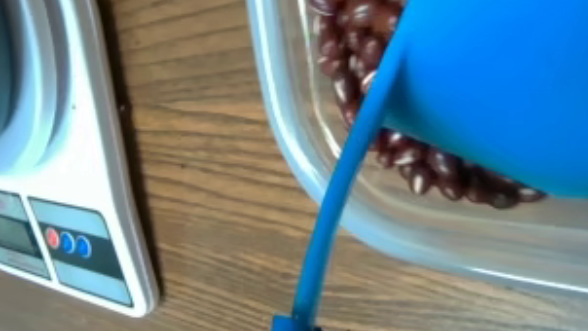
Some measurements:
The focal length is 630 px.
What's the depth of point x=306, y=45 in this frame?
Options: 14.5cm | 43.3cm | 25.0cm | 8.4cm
14.5cm
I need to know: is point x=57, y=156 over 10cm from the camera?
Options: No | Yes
Yes
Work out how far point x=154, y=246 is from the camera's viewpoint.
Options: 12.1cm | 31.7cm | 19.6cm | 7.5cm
31.7cm
